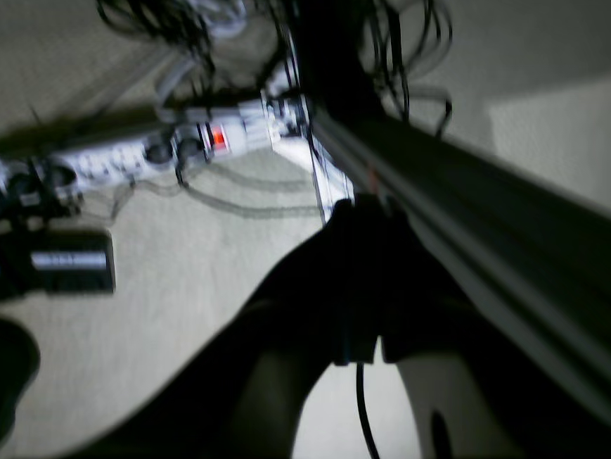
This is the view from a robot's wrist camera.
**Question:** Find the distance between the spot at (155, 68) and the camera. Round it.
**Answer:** 56 centimetres.

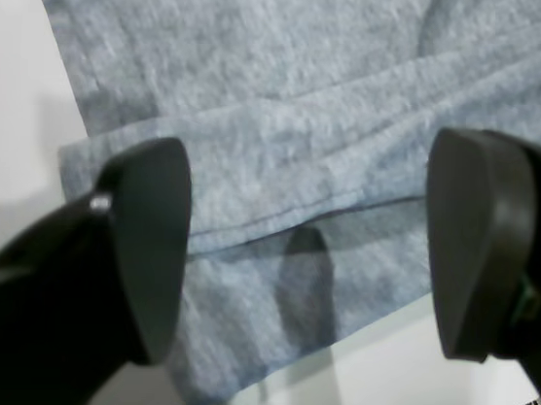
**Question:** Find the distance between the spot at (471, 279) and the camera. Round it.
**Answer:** 8 centimetres.

